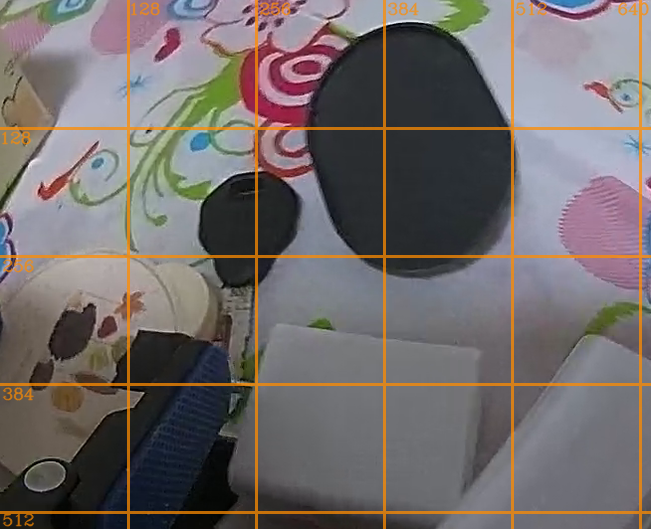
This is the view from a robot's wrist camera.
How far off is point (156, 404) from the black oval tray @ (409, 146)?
3.7 inches
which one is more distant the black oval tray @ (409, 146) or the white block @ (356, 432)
the black oval tray
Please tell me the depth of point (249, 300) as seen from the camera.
6.6 inches
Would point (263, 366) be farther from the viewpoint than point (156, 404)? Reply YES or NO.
YES
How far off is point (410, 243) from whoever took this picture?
6.0 inches
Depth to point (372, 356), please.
4.9 inches
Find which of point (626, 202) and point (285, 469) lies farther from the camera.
point (626, 202)
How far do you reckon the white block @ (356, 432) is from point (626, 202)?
4.1 inches
